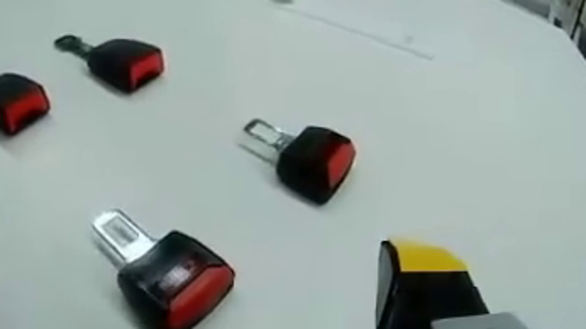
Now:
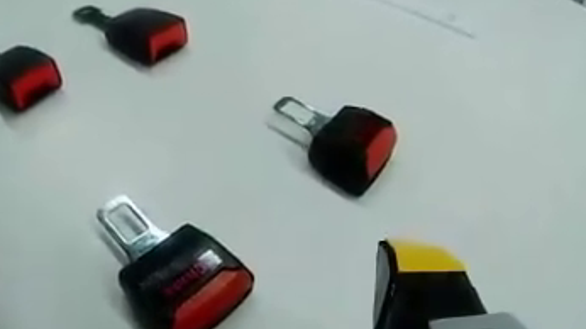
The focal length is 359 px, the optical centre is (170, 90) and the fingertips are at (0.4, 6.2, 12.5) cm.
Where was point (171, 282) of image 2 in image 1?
[165, 278]
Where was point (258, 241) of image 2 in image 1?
[235, 244]
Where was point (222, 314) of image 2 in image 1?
[210, 306]
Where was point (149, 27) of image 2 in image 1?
[129, 57]
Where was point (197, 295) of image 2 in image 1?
[187, 289]
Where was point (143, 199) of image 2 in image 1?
[132, 211]
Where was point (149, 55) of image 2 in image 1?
[130, 82]
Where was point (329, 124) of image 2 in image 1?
[294, 143]
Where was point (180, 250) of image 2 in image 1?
[170, 252]
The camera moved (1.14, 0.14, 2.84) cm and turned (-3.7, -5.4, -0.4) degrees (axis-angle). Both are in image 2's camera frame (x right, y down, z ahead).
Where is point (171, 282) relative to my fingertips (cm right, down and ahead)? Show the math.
In image 1: (165, 278)
Lens distortion: too large to triangulate
Depth by eye ≈ 13.8 cm
Right of the camera ≈ 0.1 cm
Down from the camera ≈ 8.2 cm
Offset = (right, down, depth) − fingertips = (0.1, 8.2, 13.8) − (0.4, 6.2, 12.5) = (-0.3, 2.0, 1.3) cm
Between the fingers? no
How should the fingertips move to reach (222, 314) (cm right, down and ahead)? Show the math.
In image 1: (210, 306)
Lens distortion: large, but it has little effect on this depth
Corrected for the turn = (210, 306) rotated by (3.7, 5.4, 0.4) degrees = (241, 279)
Parallax in y = 279 − 314 = -35 px
Pixels from centre = 279 − 90 = 189 px
Depth = (focal length × move down − pixels from centre × move ahead) / parallax = (359 × 0.14 − 189 × 2.84) / (-35) = (50.26 − 536.76) / (-35) = -486.5 / (-35) = 13.9 cm
Right of the camera ≈ 2.4 cm
Down from the camera ≈ 10.2 cm
Offset = (right, down, depth) − fingertips = (2.4, 10.2, 13.9) − (0.4, 6.2, 12.5) = (2.0, 4.0, 1.4) cm
Between the fingers? no
